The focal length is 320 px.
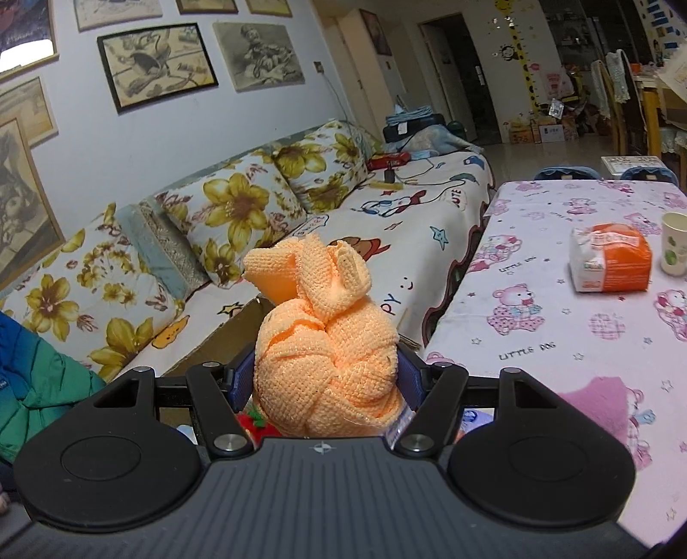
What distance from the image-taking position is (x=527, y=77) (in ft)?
7.960

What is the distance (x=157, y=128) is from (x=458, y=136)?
4.643 ft

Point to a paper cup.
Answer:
(674,243)

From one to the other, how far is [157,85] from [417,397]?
1336 millimetres

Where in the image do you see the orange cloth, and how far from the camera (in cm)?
(326, 366), 10.3 cm

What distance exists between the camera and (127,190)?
0.927 meters

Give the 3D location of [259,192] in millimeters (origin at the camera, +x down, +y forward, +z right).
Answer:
(-257, 1000, -212)

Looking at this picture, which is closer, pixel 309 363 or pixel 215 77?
pixel 309 363

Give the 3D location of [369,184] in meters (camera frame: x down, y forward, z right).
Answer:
(-0.388, 1.371, 0.198)

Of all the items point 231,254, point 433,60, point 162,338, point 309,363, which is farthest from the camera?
point 433,60

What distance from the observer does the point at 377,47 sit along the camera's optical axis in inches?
86.87

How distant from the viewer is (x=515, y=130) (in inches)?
111.48

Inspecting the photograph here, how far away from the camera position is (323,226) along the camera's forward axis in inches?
42.00

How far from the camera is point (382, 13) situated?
239.1cm

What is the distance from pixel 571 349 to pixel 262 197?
0.946 metres

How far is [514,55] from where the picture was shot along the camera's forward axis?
2388 millimetres

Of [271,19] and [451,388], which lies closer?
[451,388]

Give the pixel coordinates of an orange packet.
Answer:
(610, 262)

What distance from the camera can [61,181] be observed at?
734 mm

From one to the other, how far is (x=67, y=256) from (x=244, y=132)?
3.113 ft
